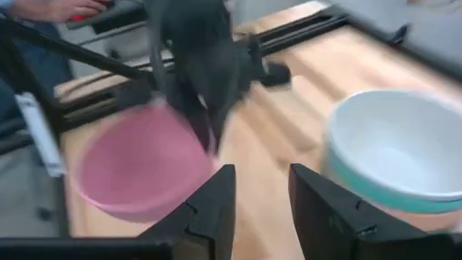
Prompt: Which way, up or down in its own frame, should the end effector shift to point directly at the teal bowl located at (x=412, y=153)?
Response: Down

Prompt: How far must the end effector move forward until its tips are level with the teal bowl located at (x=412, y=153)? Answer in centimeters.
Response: Approximately 20.5 cm

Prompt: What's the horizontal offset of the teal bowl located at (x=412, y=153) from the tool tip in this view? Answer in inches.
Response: 7.6 in right

